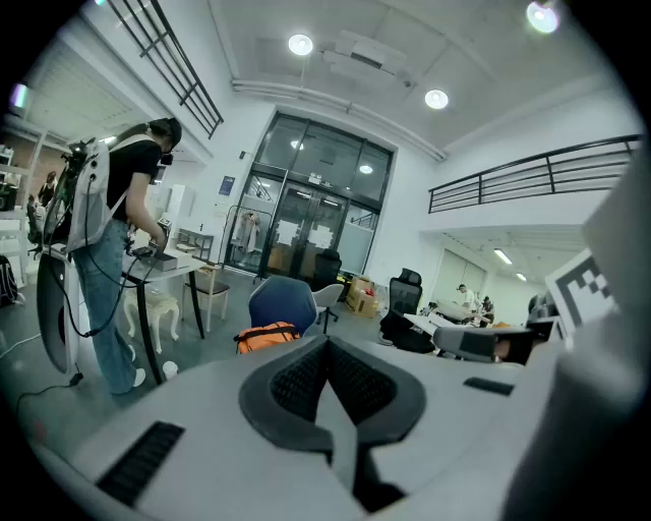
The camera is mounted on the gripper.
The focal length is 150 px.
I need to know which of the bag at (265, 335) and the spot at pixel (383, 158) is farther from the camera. The spot at pixel (383, 158) is more distant.
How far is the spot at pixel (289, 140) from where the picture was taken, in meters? Close to 3.292 meters.
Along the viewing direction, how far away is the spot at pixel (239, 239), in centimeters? Depth: 295.9 centimeters.
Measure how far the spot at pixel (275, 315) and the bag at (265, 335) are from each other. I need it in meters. They're about 0.141 meters apart.
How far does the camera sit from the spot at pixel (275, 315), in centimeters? It's 91.0 centimeters away.
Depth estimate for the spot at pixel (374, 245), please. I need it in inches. I'd say 141.7 inches.
